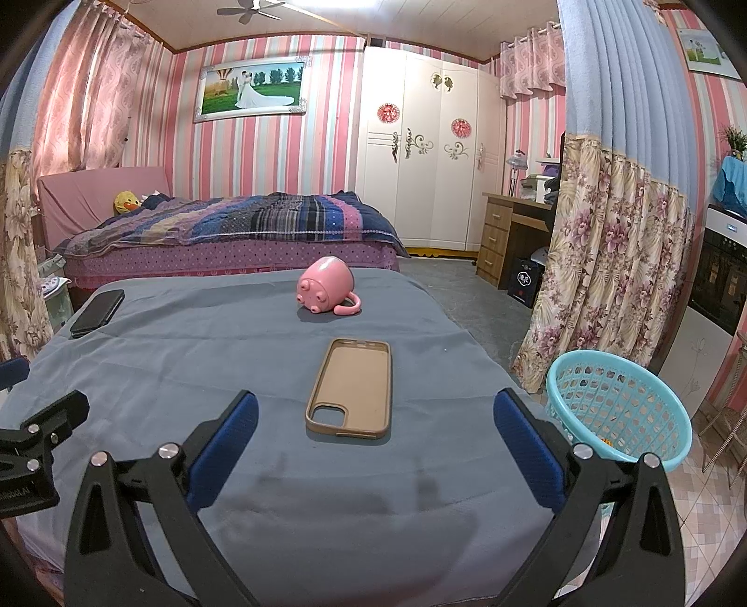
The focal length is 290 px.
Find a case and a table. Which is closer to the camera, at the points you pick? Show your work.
Case: at (353, 390), depth ≈ 28.5 cm
Table: at (140, 374), depth ≈ 25.2 cm
Compare the depths: 25.2 < 28.5
Closer to the camera: table
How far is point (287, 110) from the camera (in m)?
2.52
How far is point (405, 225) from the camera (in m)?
2.72
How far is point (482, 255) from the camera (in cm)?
238.0
